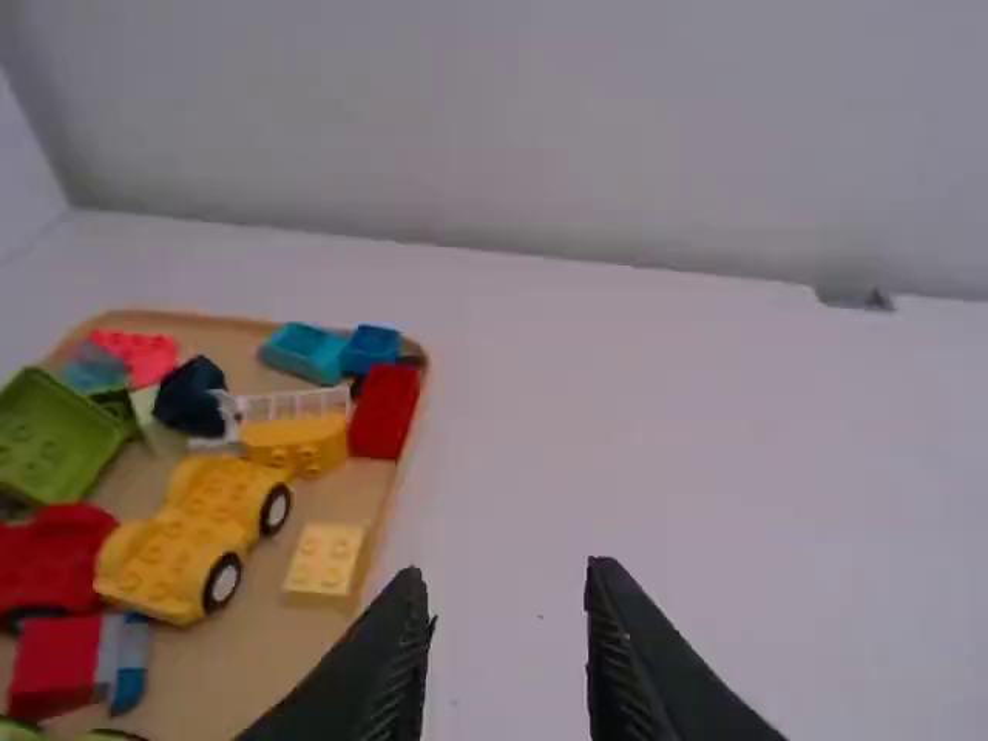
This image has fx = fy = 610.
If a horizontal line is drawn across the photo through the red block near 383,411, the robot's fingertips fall below it.
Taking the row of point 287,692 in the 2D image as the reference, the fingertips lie above it.
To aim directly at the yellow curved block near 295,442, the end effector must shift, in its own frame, down.
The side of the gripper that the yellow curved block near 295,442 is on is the left.
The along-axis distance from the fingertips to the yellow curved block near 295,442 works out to 8.9 in.
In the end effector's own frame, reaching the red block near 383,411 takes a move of 3.1 in left, 4.6 in down and 10.4 in forward.
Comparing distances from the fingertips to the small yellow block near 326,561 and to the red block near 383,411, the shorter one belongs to the small yellow block.
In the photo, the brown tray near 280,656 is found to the left of the gripper.
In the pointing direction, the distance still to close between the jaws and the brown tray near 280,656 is 5.1 in.
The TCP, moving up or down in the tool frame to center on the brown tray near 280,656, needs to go 6.9 in down.
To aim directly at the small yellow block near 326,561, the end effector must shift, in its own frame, down.
